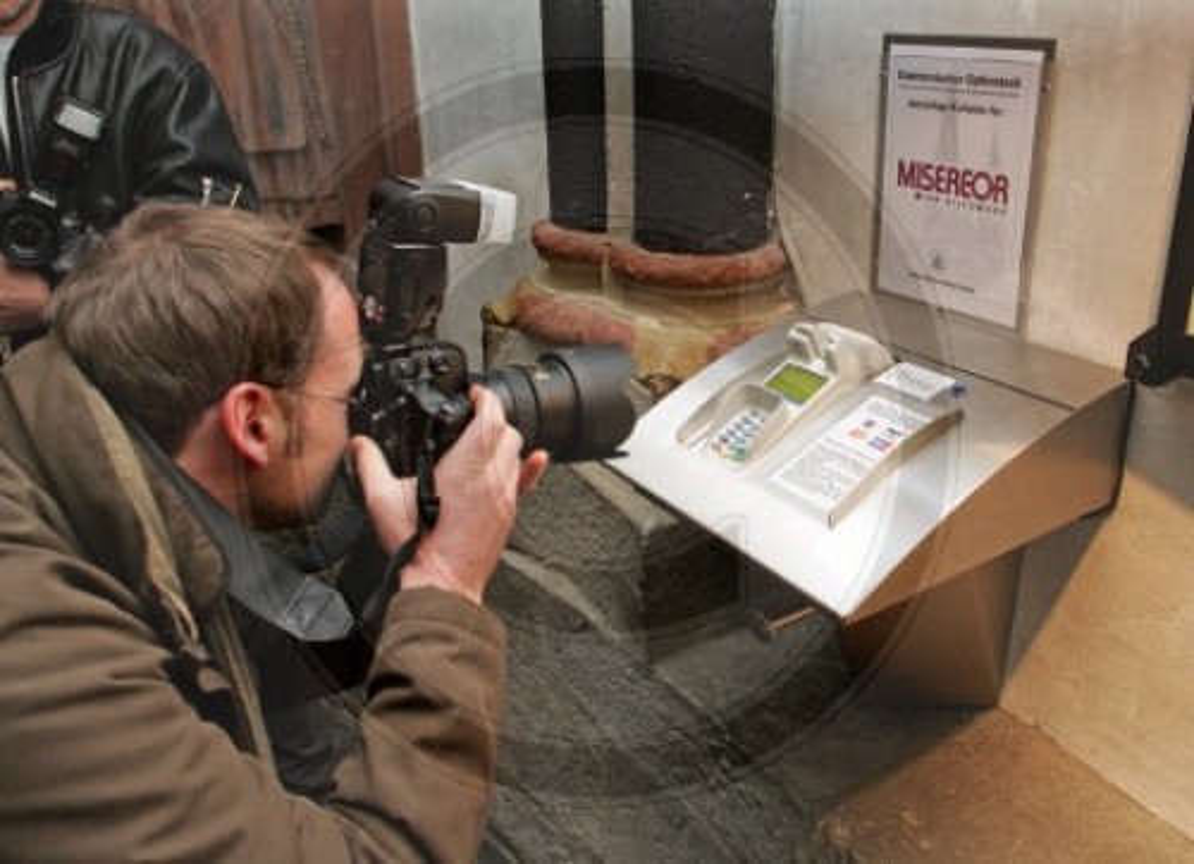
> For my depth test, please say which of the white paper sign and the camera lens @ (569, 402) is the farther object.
The white paper sign
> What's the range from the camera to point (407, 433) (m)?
Roughly 1.54 metres
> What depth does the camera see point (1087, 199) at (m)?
Roughly 1.80 metres
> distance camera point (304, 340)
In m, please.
Roughly 1.57 metres
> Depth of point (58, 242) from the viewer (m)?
Roughly 2.07 metres
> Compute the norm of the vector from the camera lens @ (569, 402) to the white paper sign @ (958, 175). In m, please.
Roughly 0.56 metres
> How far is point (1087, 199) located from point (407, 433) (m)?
Roughly 0.76 metres
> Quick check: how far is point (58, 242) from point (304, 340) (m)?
Roughly 0.64 metres
